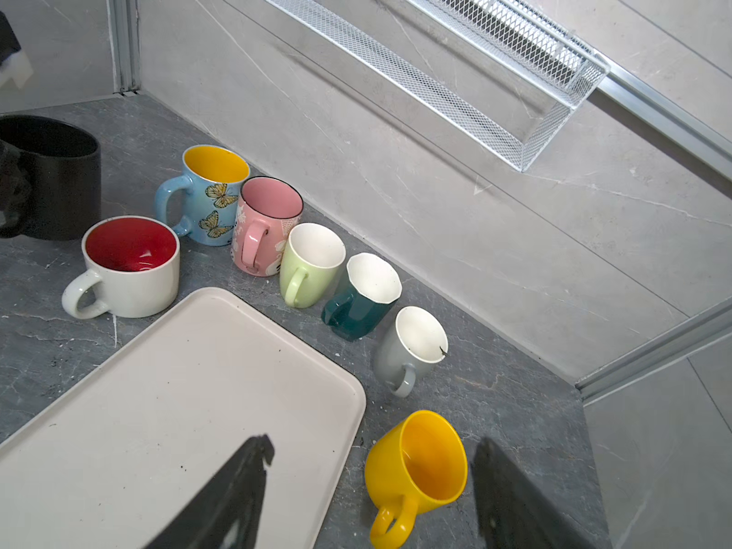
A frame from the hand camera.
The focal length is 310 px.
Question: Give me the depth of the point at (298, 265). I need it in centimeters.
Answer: The depth is 41 centimeters.

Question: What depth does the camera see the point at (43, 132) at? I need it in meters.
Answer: It's about 0.32 meters away.

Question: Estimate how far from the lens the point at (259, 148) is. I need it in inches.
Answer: Close to 27 inches.

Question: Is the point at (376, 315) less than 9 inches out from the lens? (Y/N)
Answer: N

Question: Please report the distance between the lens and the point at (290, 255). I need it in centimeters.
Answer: Its depth is about 41 centimeters.

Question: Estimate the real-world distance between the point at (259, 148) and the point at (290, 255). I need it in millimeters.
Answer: Somewhere around 373 millimeters.

